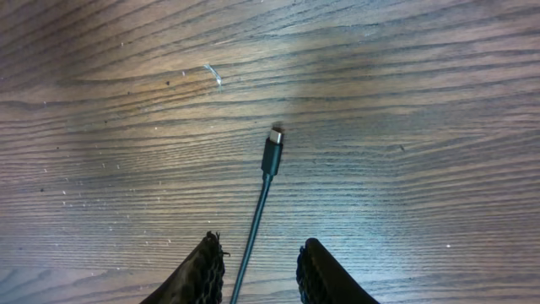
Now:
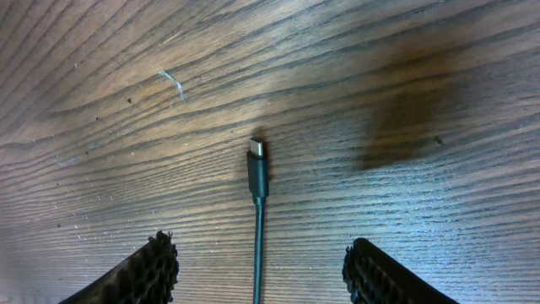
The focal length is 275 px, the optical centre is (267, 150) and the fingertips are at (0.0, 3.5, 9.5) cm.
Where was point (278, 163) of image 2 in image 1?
[287, 151]
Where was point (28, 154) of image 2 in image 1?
[31, 115]
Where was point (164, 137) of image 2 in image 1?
[192, 118]
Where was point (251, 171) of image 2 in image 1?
[266, 154]
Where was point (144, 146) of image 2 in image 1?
[170, 123]
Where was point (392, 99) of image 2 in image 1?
[378, 116]
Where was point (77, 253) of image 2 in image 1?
[54, 220]
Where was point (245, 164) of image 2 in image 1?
[260, 148]
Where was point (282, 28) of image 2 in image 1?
[313, 54]
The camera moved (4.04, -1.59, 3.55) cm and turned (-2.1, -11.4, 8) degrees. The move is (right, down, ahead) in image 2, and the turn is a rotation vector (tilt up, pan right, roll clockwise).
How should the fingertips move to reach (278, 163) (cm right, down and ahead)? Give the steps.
In image 1: (287, 151)
Lens distortion: small
Corrected for the turn = (287, 151) rotated by (2.1, 11.4, -8) degrees = (343, 134)
Parallax in x = 343 − 278 = 65 px
Pixels from centre = 343 − 267 = 76 px
Depth = (focal length × move right − pixels from centre × move ahead) / parallax = (275 × 4.04 − 76 × 3.55) / 65 = (1111 − 269.8) / 65 = 841.2 / 65 = 12.9 cm
Right of the camera = (x − centre x) × depth / focal length = (278 − 267) × 12.9 / 275 = 0.5 cm
Down from the camera = (y − centre y) × depth / focal length = (163 − 150) × 12.9 / 275 = 0.6 cm
Offset = (right, down, depth) − fingertips = (0.5, 0.6, 12.9) − (0.0, 3.5, 9.5) = (0.5, -2.9, 3.4) cm
Would closing now pinch that exact spot? no
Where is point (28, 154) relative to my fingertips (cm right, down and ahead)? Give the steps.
In image 1: (31, 115)
Lens distortion: small
Corrected for the turn = (31, 115) rotated by (2.1, 11.4, -8) degrees = (110, 135)
Parallax in x = 110 − 28 = 82 px
Pixels from centre = 110 − 267 = -157 px
Depth = (focal length × move right − pixels from centre × move ahead) / parallax = (275 × 4.04 − (-157) × 3.55) / 82 = (1111 − (-557.35)) / 82 = 1668.35 / 82 = 20.3 cm
Right of the camera ≈ -17.9 cm
Down from the camera ≈ 0.3 cm
Offset = (right, down, depth) − fingertips = (-17.9, 0.3, 20.3) − (0.0, 3.5, 9.5) = (-17.9, -3.2, 10.8) cm
Would closing now pinch that exact spot? no
